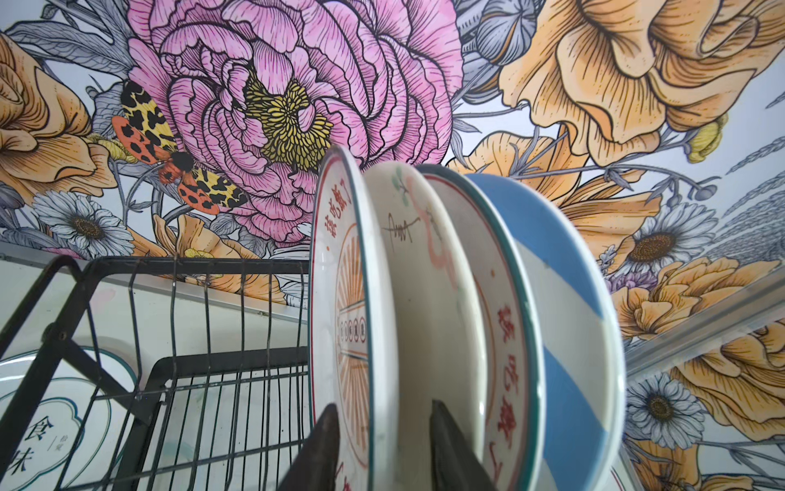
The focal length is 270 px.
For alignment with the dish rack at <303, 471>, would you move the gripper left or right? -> left
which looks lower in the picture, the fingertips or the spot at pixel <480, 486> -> the spot at pixel <480, 486>
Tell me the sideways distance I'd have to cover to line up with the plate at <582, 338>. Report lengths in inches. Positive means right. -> +3.0
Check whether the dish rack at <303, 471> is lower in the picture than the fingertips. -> yes
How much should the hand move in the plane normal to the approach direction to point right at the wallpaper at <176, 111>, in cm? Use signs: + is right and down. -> (-22.6, -8.9)
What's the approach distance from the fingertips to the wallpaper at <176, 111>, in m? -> 0.282
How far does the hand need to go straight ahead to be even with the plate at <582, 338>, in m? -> 0.018
